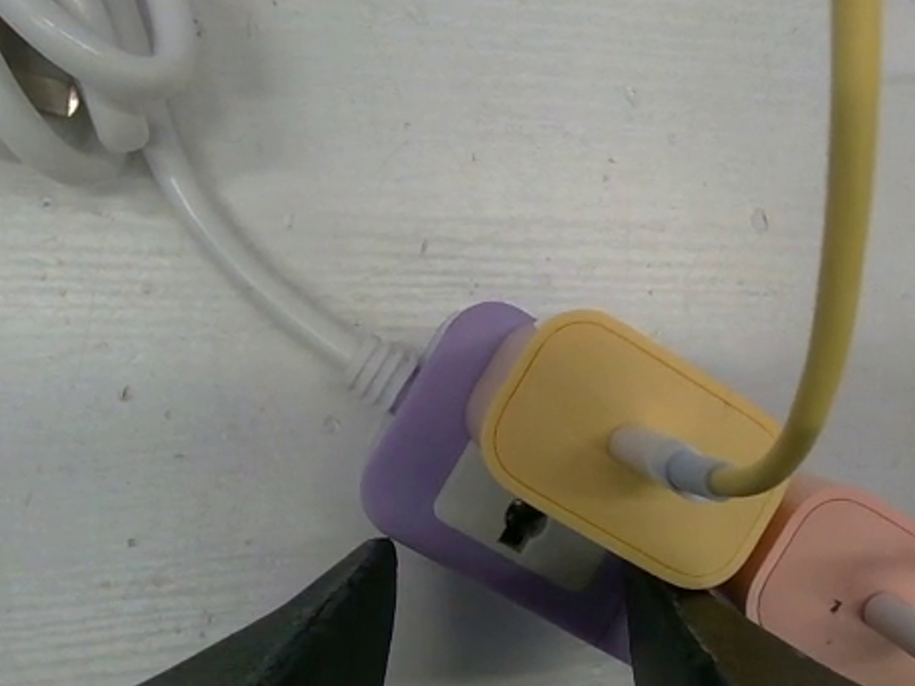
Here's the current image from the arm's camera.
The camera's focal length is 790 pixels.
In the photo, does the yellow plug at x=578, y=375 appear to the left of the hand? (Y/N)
N
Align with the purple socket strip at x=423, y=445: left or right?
left
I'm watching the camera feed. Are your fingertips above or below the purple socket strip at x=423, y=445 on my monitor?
below
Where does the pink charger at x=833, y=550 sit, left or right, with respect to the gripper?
right
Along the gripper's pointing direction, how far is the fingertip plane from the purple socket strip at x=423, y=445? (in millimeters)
5
